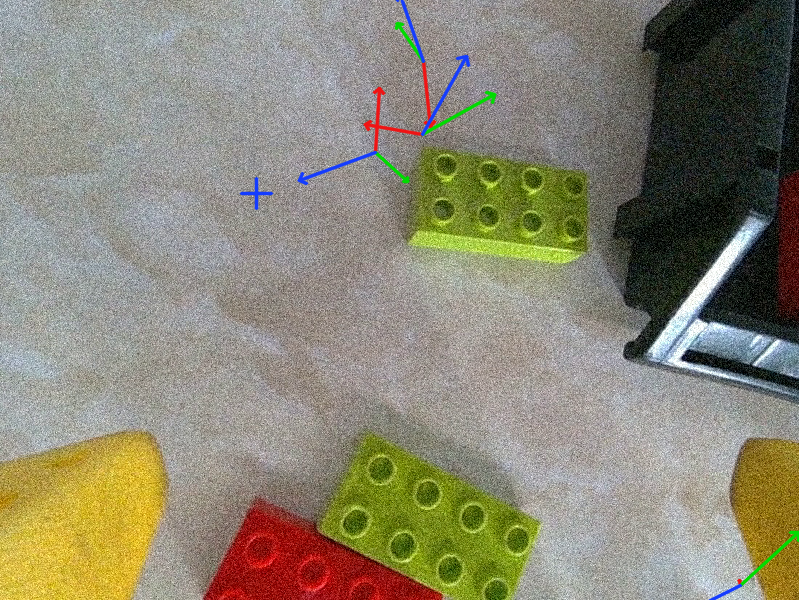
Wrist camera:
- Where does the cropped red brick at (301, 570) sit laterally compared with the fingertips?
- 0.041 m to the left.
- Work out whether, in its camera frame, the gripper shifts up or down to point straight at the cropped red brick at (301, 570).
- Down.
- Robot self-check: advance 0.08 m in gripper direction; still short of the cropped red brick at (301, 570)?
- No.
